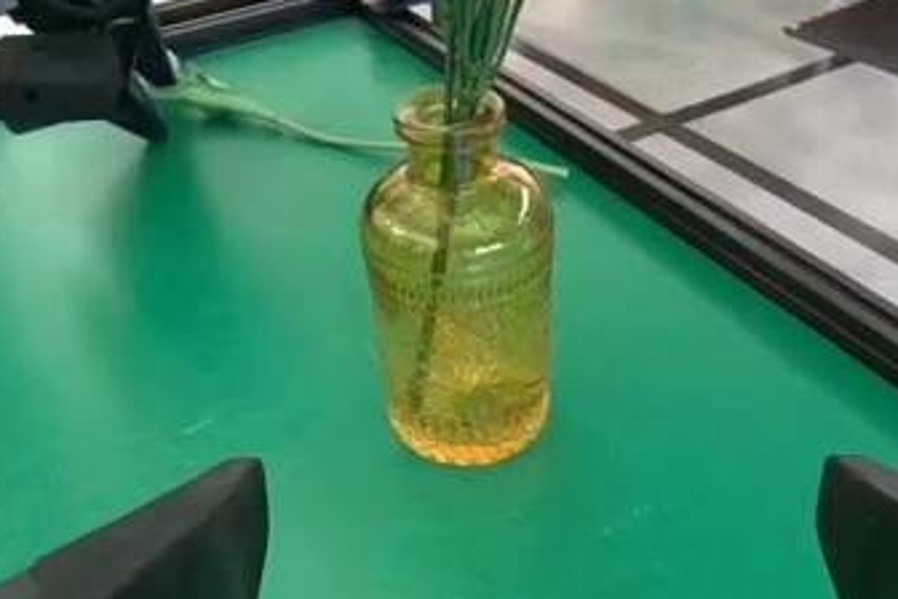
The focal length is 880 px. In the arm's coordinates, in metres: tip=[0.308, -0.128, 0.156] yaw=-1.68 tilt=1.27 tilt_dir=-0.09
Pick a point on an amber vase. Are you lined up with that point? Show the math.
Amber vase: pixel (455, 287)
Going straight down, the gripper lands: below the picture
Gap right in the picture ≈ -0.013 m
Gap up in the picture ≈ 0.146 m
Picture right, in the arm's axes = (cos(yaw), sin(yaw)) = (cos(-1.68), sin(-1.68)) = (-0.109, -0.994)
Picture up, in the arm's axes = (-sin(yaw), cos(yaw)) = (0.994, -0.109)
Move = gap right · picture right + gap up · picture up = -0.013 · (-0.109, -0.994) + 0.146 · (0.994, -0.109) = (0.147, -0.003) m
New position = tip + move = (0.308, -0.128) + (0.147, -0.003) = (0.455, -0.131) m
Distance to move = √(0.147² + (-0.003)²) = 0.147 m
Lined up (within 0.02 m)? 0.147 ≥ 0.02, so no
